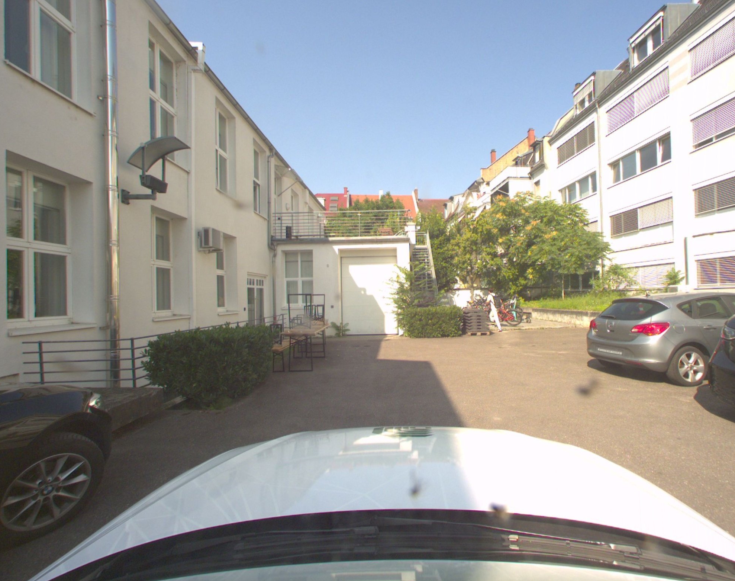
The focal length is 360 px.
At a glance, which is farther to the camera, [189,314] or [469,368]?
[189,314]

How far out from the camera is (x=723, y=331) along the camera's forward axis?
13.1 ft

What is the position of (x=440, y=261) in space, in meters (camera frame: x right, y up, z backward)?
(5.26, 2.04, -25.43)

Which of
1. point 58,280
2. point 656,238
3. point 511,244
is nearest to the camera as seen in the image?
point 58,280

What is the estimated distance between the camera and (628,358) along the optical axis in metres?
5.66

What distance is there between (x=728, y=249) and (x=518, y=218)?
31.7 feet

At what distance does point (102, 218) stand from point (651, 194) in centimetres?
2173

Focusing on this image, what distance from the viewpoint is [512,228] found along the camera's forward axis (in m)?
24.0

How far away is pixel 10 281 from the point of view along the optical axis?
5.22 meters

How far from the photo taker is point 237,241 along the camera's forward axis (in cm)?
1221

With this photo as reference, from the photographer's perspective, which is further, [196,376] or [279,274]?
[279,274]

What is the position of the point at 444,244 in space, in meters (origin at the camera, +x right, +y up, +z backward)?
(5.64, 3.24, -25.70)

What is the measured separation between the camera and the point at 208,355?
5151 mm

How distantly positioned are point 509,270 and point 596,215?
6.36 metres

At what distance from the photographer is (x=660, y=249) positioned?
16.5 meters

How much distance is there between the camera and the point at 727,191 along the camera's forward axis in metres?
13.3

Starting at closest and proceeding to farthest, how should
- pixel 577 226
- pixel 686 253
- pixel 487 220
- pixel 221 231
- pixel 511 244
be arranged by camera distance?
pixel 221 231, pixel 686 253, pixel 577 226, pixel 511 244, pixel 487 220

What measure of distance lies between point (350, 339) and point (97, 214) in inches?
334

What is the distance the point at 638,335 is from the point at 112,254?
29.7ft

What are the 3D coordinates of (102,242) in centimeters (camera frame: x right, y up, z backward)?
(-463, 84, -675)

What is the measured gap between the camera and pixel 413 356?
8.86 meters

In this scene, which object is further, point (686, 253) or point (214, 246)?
point (686, 253)

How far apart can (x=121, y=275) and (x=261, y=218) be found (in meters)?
7.80
